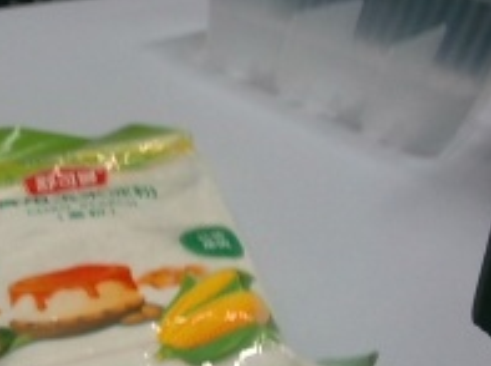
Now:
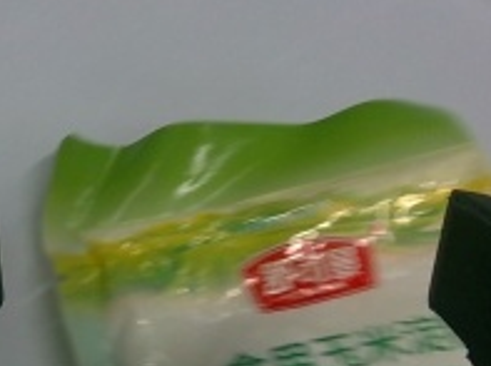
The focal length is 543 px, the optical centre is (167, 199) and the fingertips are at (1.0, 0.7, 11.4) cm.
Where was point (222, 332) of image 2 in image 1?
[4, 199]
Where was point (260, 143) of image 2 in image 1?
[53, 138]
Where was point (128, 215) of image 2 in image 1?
out of view
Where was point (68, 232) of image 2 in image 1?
out of view
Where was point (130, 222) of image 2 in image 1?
out of view
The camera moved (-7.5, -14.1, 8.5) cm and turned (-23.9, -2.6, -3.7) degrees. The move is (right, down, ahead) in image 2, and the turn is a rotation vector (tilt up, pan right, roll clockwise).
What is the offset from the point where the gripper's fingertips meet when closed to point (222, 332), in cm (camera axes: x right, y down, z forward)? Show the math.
Match in image 1: (4, 199)
Lens distortion: small
Without the rotation = (4, 199) rotated by (23.9, 2.6, 3.7) degrees = (25, -51)
Disparity in y = -51 - 332 = -383 px
Pixels from centre = -51 - 199 = -250 px
Depth = (focal length × move down - pixels from centre × move ahead) / disparity = (543 × (-14.1) - (-250) × 8.5) / (-383) = (-7656.3 - (-2125)) / (-383) = -5531.3 / (-383) = 14.4 cm
Right of the camera = (x - centre x) × depth / focal length = (222 - 167) × 14.4 / 543 = 1.5 cm
Down from the camera = (y - centre y) × depth / focal length = (332 - 199) × 14.4 / 543 = 3.5 cm
Offset = (right, down, depth) - fingertips = (1.5, 3.5, 14.4) - (1.0, 0.7, 11.4) = (0.5, 2.8, 3.0) cm
Is that point where the fingertips would close? no
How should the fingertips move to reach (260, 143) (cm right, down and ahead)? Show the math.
Match in image 1: (53, 138)
Lens distortion: small
Without the rotation = (53, 138) rotated by (23.9, 2.6, 3.7) degrees = (76, -125)
Disparity in y = -125 - 143 = -268 px
Pixels from centre = -125 - 199 = -324 px
Depth = (focal length × move down - pixels from centre × move ahead) / disparity = (543 × (-14.1) - (-324) × 8.5) / (-268) = (-7656.3 - (-2754)) / (-268) = -4902.3 / (-268) = 18.3 cm
Right of the camera = (x - centre x) × depth / focal length = (260 - 167) × 18.3 / 543 = 3.1 cm
Down from the camera = (y - centre y) × depth / focal length = (143 - 199) × 18.3 / 543 = -1.9 cm
Offset = (right, down, depth) - fingertips = (3.1, -1.9, 18.3) - (1.0, 0.7, 11.4) = (2.1, -2.6, 6.9) cm
Is that point where the fingertips would close? no
